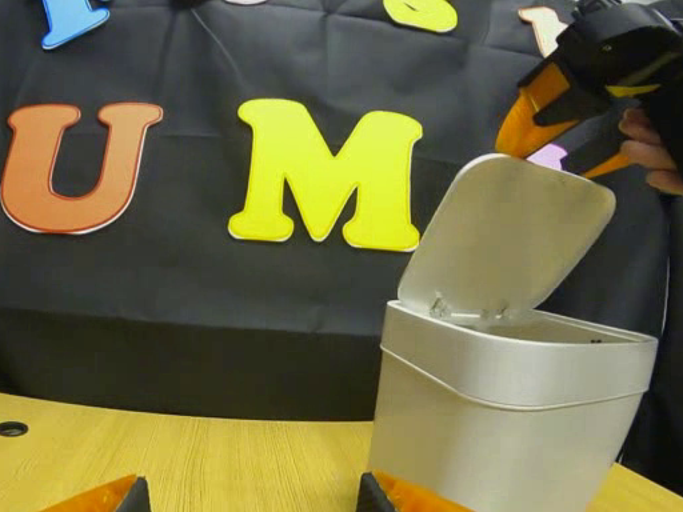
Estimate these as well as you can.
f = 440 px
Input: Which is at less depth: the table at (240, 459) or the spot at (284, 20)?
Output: The table at (240, 459)
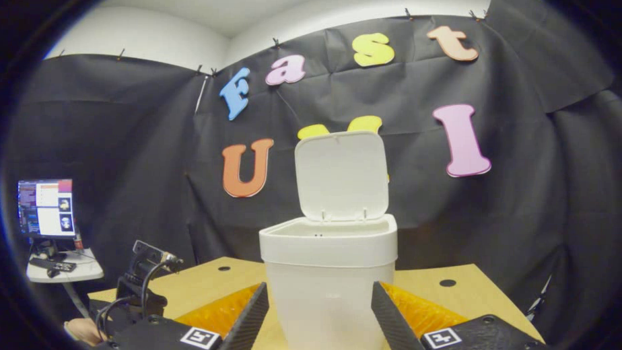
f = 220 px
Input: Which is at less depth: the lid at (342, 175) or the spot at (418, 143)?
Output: The lid at (342, 175)
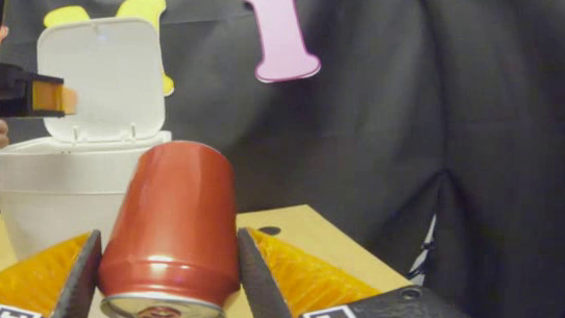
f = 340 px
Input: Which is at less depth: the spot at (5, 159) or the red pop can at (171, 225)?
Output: The red pop can at (171, 225)
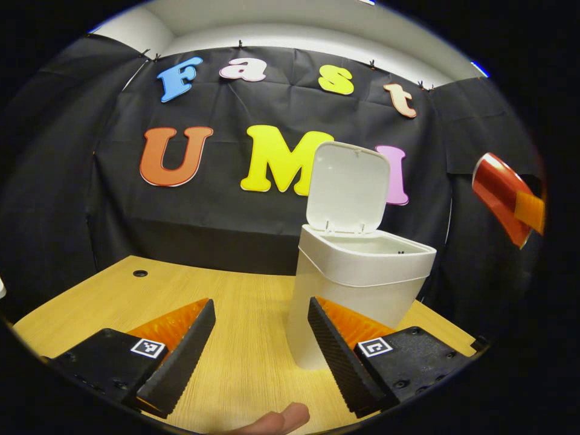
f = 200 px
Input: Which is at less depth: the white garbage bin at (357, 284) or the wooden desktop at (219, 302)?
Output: The white garbage bin
